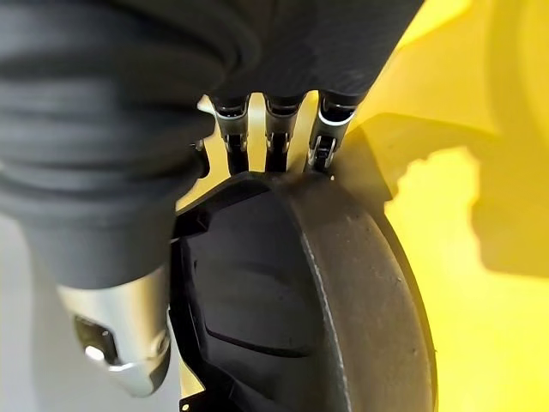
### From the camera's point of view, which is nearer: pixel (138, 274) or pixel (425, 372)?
pixel (138, 274)

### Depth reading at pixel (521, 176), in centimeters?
8.8

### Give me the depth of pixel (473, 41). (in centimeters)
9.4

